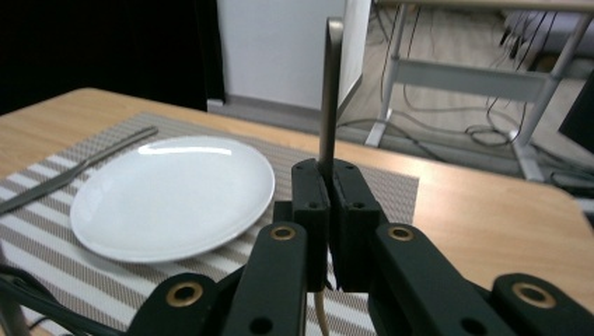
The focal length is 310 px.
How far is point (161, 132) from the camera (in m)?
0.455
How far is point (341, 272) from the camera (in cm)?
8.0
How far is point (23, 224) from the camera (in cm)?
29.5
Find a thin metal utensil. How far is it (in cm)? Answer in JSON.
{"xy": [56, 182], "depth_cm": 34.4}
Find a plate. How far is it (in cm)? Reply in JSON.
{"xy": [174, 199], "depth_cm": 32.5}
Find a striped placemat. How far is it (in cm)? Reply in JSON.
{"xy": [100, 286], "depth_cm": 24.3}
